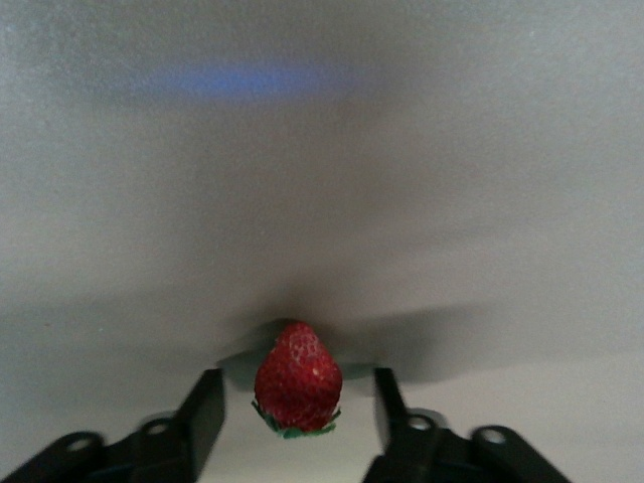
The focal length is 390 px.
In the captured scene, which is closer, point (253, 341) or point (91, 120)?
point (91, 120)

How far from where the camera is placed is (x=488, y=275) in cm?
12.9

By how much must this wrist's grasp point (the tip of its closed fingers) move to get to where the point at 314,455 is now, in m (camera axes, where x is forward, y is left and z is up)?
(0.026, -0.006, -0.044)

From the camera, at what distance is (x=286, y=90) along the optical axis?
9.8 centimetres

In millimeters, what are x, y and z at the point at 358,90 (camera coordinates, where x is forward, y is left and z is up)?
(97, -9, 38)

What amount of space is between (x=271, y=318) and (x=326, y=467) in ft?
0.344

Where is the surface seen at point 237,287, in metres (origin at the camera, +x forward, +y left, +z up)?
(0.132, 0.029, -0.015)

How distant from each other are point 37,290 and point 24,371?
0.050 meters

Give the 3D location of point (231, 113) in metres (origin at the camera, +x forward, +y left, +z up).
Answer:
(0.100, 0.024, 0.034)

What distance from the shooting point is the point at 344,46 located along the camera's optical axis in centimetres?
9.2

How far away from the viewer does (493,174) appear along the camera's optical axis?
109 millimetres

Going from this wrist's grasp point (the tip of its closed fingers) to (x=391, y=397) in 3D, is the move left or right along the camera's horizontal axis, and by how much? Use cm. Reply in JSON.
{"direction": "right", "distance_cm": 3.3}

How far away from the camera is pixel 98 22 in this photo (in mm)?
89

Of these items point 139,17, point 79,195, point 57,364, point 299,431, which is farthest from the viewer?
point 57,364

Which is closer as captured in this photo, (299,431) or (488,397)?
(299,431)

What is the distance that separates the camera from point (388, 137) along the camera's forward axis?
0.339 feet

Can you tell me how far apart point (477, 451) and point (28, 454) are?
212 mm

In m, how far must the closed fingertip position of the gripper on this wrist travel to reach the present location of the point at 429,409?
0.058

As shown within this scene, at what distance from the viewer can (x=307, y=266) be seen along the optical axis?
0.127 meters

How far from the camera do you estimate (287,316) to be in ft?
0.459

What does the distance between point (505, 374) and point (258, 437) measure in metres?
0.114

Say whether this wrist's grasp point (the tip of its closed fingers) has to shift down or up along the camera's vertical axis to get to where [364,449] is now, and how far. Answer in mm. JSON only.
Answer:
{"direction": "down", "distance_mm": 39}

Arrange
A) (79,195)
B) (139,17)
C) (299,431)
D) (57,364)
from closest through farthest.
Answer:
(139,17) < (79,195) < (299,431) < (57,364)

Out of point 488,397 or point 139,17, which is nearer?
point 139,17

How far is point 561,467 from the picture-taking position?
19.4cm

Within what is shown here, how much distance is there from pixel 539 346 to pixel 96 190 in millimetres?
162

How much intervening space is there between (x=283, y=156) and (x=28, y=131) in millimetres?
68
